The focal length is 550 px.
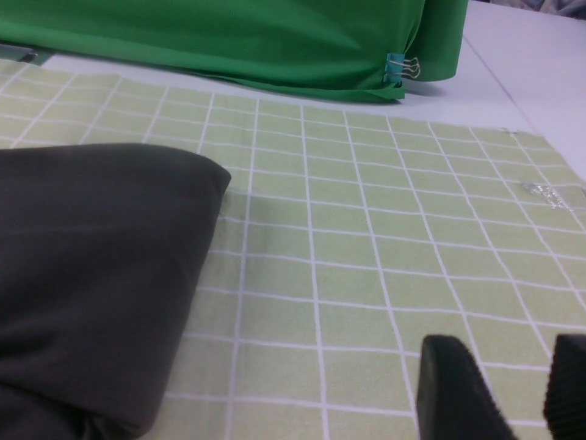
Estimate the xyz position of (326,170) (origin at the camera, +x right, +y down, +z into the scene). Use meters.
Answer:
(0.030, -0.045, 0.504)

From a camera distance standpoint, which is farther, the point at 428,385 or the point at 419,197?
the point at 419,197

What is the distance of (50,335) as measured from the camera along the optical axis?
0.258 metres

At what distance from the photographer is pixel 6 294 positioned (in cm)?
26.3

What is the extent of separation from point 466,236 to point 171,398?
27.0cm

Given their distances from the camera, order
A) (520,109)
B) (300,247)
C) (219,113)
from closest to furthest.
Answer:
(300,247), (219,113), (520,109)

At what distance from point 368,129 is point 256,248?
10.03 inches

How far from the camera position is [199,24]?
24.55 inches

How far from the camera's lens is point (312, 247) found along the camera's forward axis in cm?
40.3

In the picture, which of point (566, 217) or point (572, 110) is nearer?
point (566, 217)

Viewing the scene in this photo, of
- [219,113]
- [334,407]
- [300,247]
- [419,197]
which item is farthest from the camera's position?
[219,113]

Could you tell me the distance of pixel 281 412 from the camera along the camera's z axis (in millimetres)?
283

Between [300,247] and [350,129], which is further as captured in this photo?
[350,129]

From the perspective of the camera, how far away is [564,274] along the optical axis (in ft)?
1.371

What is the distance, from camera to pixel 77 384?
0.822ft

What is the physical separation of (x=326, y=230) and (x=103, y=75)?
1.095 ft

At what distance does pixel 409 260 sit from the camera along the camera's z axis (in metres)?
0.408

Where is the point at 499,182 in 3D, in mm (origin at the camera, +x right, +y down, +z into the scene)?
(200, -36, 532)

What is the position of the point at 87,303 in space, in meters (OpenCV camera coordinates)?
(-0.100, 0.041, 0.274)

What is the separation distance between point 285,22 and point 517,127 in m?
0.299

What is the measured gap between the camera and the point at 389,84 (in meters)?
0.658

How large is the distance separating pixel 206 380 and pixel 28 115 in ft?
1.107

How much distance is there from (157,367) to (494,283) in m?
0.248
